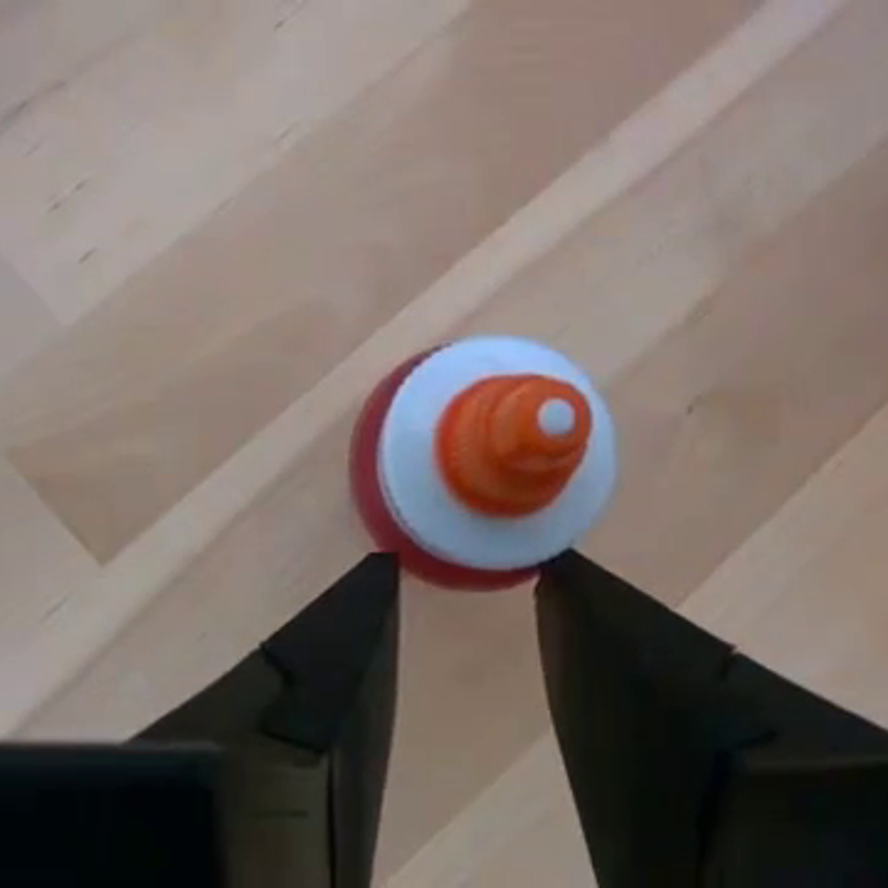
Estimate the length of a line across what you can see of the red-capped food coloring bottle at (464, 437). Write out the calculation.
Real size ≈ 2.8 cm
Opposite edges: (405, 364), (556, 553)
Size in pixels = √((556 - 405)² + (553 - 364)²) = 242 px
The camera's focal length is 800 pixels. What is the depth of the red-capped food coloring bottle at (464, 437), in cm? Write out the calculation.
Distance from the camera = focal length × real size / size in pixels = 800 × 2.8 / 242 = 9.3 cm
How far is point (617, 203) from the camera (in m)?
0.191
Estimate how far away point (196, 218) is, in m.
0.183
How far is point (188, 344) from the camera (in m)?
0.180
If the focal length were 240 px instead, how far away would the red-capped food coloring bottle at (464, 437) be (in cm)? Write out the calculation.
Distance from the camera = focal length × real size / size in pixels = 240 × 2.8 / 242 = 2.8 cm
